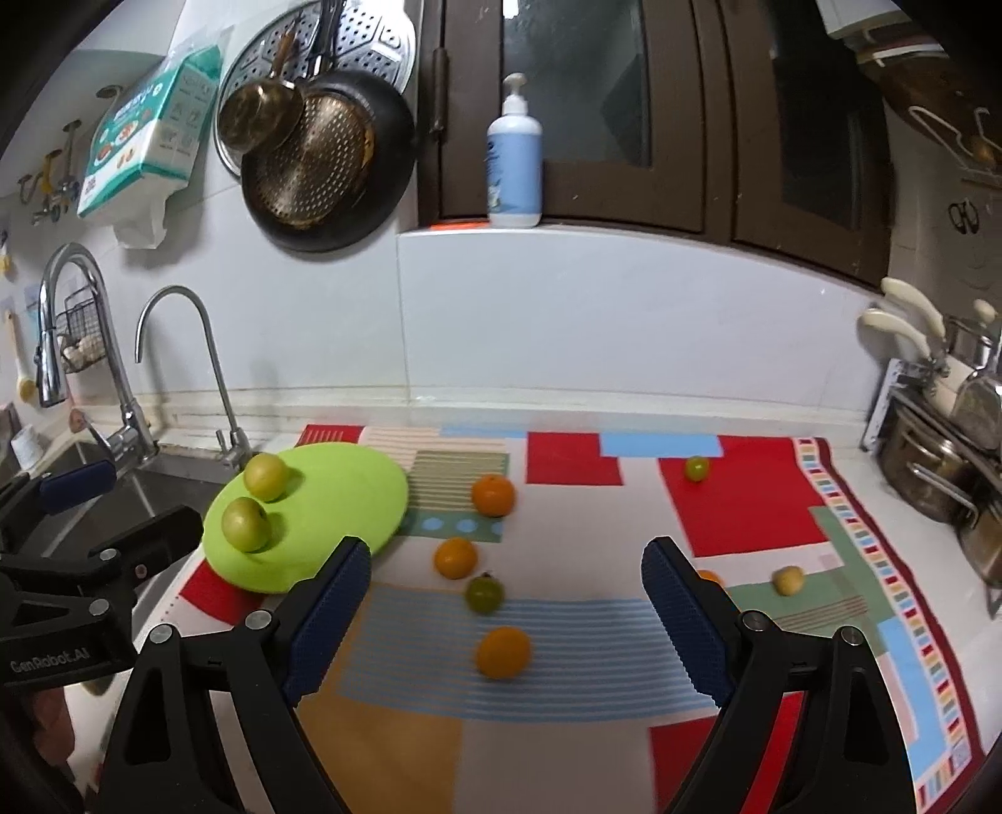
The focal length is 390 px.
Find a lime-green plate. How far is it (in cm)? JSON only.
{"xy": [346, 490], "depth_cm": 36.9}
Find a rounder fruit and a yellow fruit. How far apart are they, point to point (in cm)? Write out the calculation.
Rounder fruit: pixel (457, 555), depth ≈ 27.9 cm
Yellow fruit: pixel (266, 476), depth ≈ 33.3 cm
Gap across the image ≈ 21.0 cm
Depth gap = 33.3 - 27.9 = 5.4 cm
Distance = √(gap across the image² + depth gap²) = √(21.0² + 5.4²) = 21.7 cm
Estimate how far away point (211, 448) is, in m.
0.458
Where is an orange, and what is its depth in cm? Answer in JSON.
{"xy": [506, 648], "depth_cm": 20.7}
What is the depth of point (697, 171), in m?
0.363
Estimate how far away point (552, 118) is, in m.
0.358
